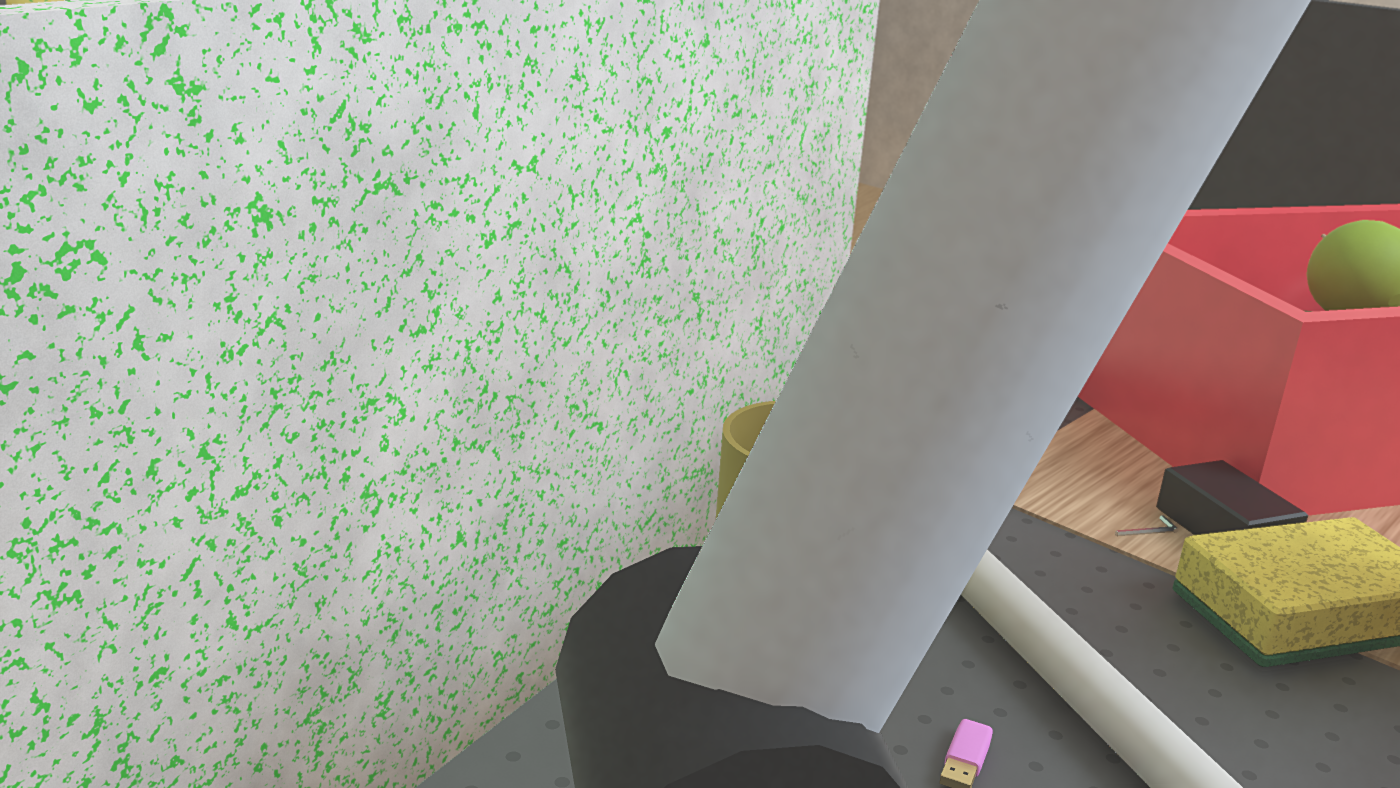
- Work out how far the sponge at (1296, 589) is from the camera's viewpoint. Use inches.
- ~23.3 inches.
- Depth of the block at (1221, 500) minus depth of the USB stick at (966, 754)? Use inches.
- ~6.6 inches.
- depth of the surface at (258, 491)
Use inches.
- ~24.7 inches.
